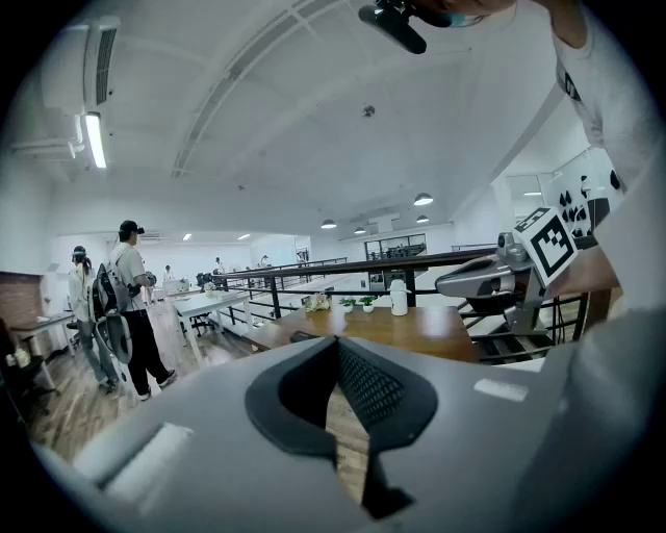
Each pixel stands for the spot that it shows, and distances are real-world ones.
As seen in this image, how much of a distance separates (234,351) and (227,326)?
78.0cm

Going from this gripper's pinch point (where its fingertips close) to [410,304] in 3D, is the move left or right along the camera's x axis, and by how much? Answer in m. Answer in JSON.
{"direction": "right", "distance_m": 0.501}

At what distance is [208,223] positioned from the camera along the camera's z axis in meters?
3.041

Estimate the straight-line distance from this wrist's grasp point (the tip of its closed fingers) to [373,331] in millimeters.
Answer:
595

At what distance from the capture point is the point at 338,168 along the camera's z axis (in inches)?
136.14

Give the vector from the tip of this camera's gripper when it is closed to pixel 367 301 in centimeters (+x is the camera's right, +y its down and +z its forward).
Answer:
(17.1, 15.3, 74.6)

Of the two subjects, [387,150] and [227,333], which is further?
[387,150]

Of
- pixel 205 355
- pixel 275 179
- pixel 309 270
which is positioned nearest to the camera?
pixel 309 270

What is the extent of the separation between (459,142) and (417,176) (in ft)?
4.865

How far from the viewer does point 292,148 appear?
269.9cm

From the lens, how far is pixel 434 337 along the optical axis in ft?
1.604

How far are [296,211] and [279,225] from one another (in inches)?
31.29

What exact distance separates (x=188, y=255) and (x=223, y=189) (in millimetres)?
2442

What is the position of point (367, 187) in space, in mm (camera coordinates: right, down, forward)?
(947, -2275, 4339)

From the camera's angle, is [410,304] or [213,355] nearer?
[410,304]

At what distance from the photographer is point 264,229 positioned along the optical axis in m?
4.352

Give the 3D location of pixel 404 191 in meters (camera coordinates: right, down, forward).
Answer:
(2.140, -2.307, 4.438)

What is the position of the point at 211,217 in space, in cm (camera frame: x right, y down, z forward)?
(-293.3, -112.7, 307.4)

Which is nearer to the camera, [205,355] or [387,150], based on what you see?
[205,355]

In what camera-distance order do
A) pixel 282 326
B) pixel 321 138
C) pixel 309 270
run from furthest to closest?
pixel 321 138, pixel 309 270, pixel 282 326

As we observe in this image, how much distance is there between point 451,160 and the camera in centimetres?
281.1

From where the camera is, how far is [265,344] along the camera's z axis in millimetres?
613

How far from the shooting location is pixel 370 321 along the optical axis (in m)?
0.745

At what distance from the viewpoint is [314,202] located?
16.872ft

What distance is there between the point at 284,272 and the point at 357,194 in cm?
413.1

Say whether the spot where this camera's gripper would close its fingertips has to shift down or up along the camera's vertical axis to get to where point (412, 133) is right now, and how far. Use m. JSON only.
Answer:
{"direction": "up", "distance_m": 2.523}

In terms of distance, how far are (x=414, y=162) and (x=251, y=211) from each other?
437.1 centimetres
